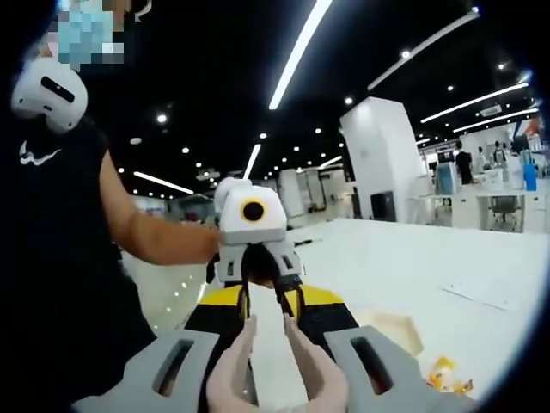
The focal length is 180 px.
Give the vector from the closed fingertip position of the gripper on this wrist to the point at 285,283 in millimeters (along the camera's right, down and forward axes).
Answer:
(2, 18, 38)

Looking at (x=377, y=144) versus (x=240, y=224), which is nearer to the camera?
(x=240, y=224)

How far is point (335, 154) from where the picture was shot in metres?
5.19

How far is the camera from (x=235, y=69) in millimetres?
1904

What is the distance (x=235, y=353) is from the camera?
52mm

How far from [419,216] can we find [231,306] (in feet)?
10.59

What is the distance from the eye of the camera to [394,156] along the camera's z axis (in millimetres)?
2421

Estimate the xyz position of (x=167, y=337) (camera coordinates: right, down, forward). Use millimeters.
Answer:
(-43, 53, 51)

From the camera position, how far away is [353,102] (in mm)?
2761

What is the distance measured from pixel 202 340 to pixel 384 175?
3239 millimetres

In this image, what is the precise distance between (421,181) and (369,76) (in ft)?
6.18

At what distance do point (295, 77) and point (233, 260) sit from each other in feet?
9.57

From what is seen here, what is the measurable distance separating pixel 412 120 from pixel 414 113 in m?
0.43

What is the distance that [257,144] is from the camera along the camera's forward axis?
448.1 centimetres

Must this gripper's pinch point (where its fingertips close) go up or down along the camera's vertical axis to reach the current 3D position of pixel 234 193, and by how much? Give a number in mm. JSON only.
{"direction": "up", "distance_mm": 72}

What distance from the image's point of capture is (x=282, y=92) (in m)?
2.11

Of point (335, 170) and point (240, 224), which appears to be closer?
point (240, 224)

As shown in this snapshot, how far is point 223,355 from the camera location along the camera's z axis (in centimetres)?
4.9

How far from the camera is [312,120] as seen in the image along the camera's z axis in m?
3.70

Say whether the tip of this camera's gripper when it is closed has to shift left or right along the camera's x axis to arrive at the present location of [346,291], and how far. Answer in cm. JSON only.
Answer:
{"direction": "right", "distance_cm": 25.1}

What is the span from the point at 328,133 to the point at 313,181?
5.209ft

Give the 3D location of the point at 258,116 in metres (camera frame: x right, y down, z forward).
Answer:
(-0.262, -1.781, 3.244)

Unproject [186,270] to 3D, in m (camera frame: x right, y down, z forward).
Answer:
(-2.090, 1.531, 3.924)

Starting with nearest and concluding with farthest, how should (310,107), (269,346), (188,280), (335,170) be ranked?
(269,346), (310,107), (188,280), (335,170)

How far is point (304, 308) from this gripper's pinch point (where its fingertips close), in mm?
48

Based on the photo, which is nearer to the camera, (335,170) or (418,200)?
(418,200)

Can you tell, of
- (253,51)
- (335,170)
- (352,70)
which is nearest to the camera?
(253,51)
